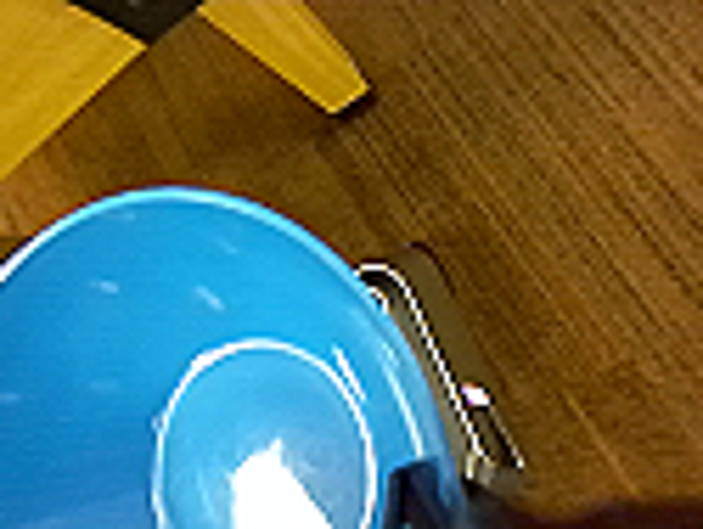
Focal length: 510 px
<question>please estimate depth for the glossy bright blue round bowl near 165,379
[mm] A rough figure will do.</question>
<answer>~214 mm</answer>
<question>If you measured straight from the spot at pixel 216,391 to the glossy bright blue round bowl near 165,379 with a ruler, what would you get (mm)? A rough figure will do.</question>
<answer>~21 mm</answer>
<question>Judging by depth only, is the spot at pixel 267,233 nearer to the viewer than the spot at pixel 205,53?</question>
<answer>Yes</answer>
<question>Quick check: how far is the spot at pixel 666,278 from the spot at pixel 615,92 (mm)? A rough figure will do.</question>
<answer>~293 mm</answer>
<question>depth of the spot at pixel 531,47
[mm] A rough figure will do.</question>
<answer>~817 mm</answer>
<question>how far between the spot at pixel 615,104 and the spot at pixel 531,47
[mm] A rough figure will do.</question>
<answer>~160 mm</answer>
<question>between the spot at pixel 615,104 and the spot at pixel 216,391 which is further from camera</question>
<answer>The spot at pixel 615,104</answer>
